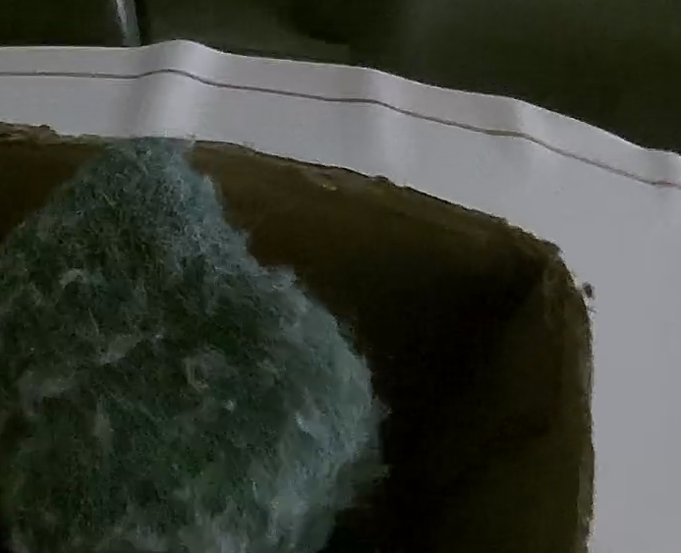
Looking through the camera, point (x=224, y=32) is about 1.467 m away.
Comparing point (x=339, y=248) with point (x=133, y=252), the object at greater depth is point (x=339, y=248).
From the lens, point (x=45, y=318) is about 0.091 m away.
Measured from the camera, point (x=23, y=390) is 0.086 m away.
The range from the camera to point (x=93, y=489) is 0.077 m.
